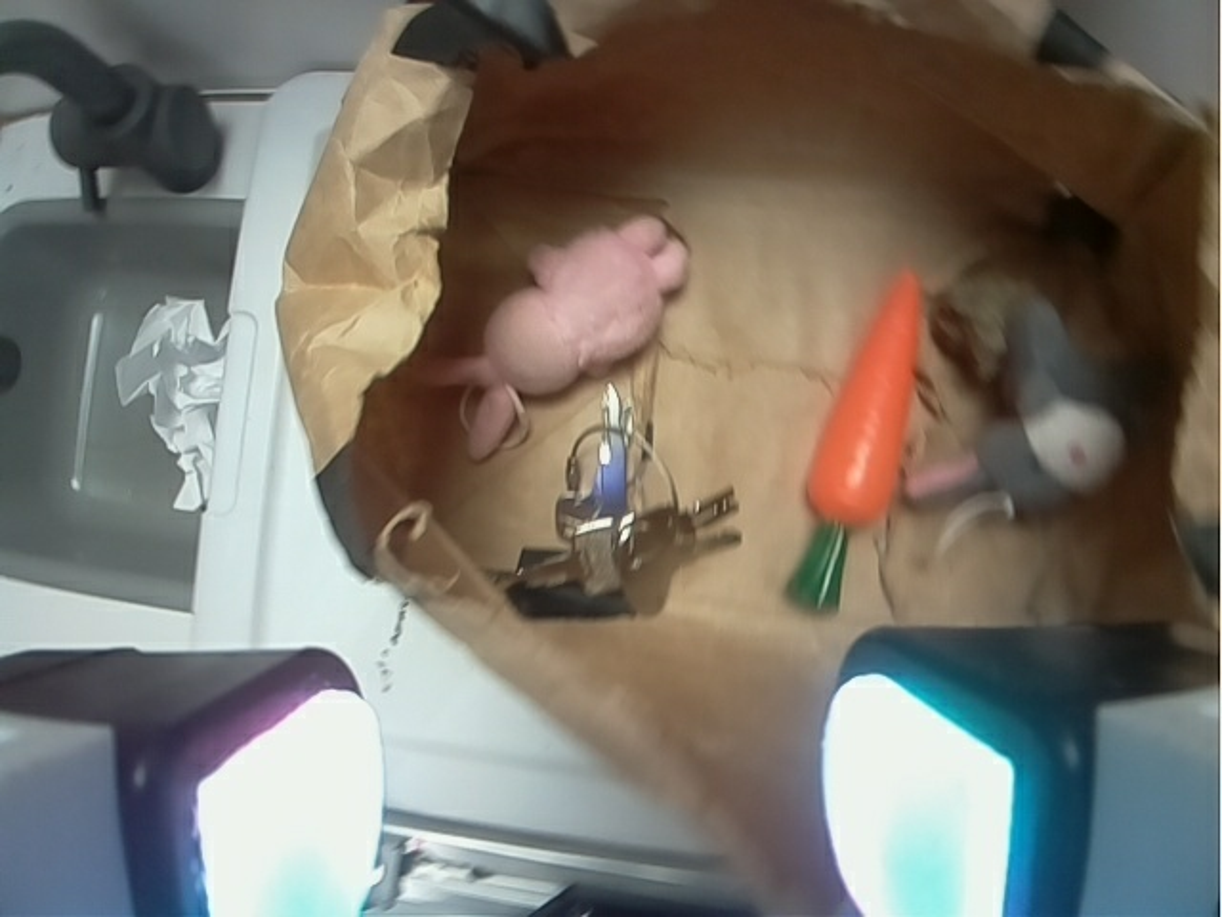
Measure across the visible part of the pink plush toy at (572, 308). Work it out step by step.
Actual size ~ 9.4 cm
Edge pixels: (465, 385), (672, 238)
Size in pixels = sqrt((672 - 465)**2 + (385 - 238)**2) = 254 px
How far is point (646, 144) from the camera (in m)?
0.242
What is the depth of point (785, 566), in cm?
24.0
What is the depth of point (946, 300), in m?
0.220
